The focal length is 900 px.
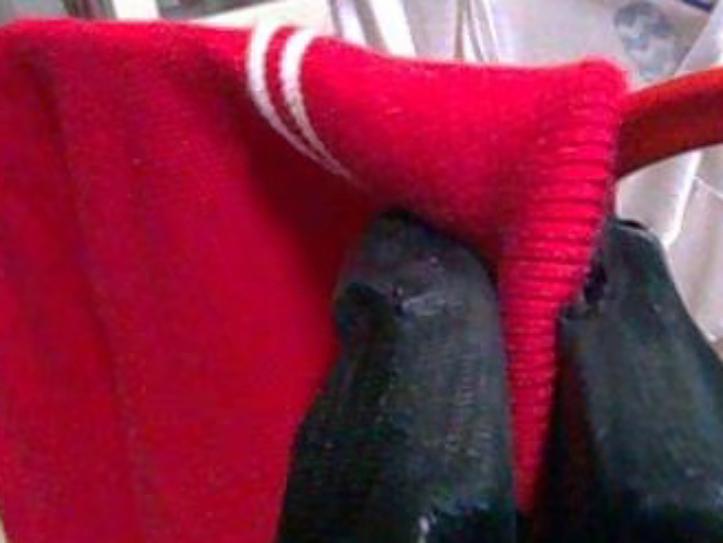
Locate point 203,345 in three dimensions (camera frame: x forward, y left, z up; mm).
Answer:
(128, 22, -10)

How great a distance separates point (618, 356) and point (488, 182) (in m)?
0.017

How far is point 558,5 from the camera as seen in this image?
493mm

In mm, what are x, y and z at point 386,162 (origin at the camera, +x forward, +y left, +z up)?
(80, -2, 10)

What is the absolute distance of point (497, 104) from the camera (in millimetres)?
72

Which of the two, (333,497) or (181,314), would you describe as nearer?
(333,497)

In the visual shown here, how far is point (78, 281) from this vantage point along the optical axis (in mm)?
156

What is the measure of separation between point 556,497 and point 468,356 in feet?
0.042

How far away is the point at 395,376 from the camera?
64 millimetres

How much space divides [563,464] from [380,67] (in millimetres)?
41

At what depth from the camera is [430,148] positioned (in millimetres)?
76

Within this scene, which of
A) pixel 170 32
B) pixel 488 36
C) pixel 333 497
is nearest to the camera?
pixel 333 497

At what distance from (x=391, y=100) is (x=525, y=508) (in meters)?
0.037

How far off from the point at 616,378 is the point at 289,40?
0.052 meters

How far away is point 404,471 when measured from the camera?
60 mm

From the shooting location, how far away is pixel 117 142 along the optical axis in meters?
0.123

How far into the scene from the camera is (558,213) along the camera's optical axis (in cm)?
6.8

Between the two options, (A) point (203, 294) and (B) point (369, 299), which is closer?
(B) point (369, 299)

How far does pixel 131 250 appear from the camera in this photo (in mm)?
129

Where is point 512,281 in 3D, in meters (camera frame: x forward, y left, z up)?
(0.069, -0.012, -0.001)

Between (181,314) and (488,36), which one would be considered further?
(488,36)

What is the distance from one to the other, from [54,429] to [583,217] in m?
0.138

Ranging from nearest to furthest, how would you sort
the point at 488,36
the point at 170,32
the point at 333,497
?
the point at 333,497
the point at 170,32
the point at 488,36
